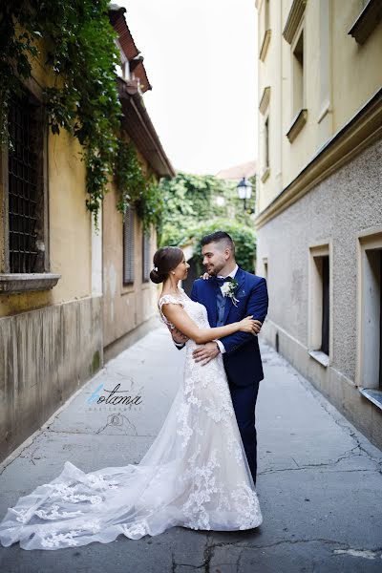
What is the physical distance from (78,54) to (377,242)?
12.1 feet

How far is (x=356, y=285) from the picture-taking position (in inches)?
222

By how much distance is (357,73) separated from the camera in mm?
5688

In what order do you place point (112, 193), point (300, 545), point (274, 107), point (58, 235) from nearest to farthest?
point (300, 545)
point (58, 235)
point (112, 193)
point (274, 107)

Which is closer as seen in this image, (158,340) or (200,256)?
(158,340)

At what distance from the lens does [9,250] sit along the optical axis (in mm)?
4707

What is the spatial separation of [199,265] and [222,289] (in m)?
18.3

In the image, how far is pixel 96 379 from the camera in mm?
8164

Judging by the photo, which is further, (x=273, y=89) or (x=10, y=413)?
(x=273, y=89)

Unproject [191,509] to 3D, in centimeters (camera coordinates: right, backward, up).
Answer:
(0, -340, -140)

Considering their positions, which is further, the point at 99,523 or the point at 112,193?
the point at 112,193

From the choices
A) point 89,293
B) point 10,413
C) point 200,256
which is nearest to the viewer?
point 10,413

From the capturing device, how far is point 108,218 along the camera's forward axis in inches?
378

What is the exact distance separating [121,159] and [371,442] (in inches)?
270

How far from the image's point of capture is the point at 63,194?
21.8ft

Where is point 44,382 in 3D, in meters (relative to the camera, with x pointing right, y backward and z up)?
(-1.54, -5.69, -1.01)

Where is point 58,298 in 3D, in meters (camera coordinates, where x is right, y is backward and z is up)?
(-1.57, -6.44, -0.14)

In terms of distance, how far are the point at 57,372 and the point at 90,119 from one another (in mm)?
3053

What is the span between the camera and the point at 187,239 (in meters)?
21.7

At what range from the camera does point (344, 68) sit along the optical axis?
6281 millimetres

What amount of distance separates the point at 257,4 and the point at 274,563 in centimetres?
1587

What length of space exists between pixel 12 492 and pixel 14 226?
2505mm

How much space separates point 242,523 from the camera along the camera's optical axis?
10.8ft
